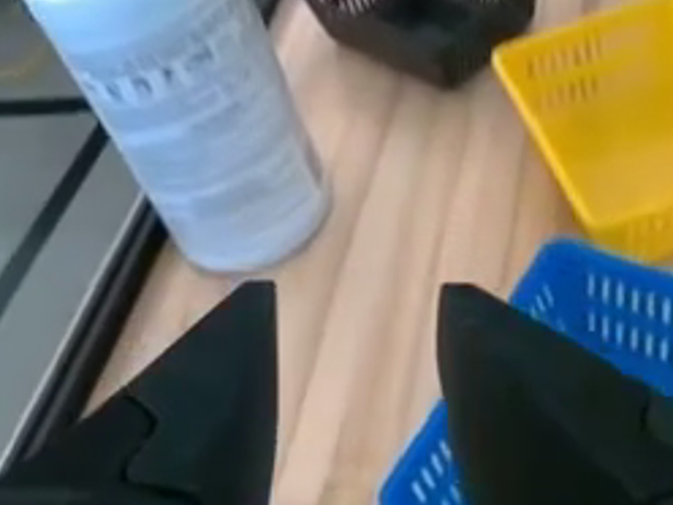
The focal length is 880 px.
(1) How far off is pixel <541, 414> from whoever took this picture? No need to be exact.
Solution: around 8 centimeters
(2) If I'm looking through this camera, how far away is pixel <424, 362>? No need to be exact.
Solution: around 46 centimeters
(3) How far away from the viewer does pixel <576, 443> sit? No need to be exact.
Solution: around 7 centimeters
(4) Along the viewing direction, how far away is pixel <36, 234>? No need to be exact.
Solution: around 196 centimeters
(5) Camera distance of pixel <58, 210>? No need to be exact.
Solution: around 200 centimeters
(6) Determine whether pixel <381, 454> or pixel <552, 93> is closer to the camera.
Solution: pixel <381, 454>
